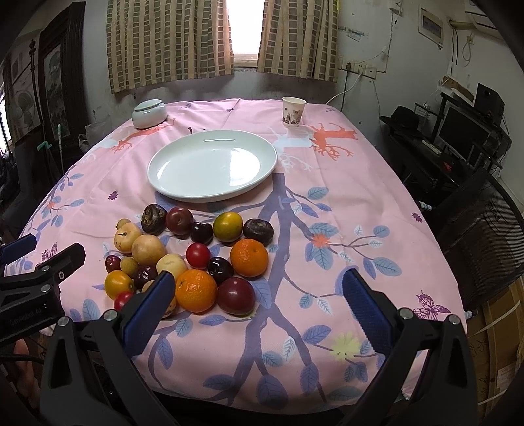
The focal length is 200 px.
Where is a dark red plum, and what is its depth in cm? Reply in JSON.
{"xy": [236, 296], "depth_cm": 18.3}
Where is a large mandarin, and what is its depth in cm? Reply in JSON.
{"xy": [196, 290], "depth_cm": 17.7}
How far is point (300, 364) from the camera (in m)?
0.149
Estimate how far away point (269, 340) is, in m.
0.166
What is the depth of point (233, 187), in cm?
34.4
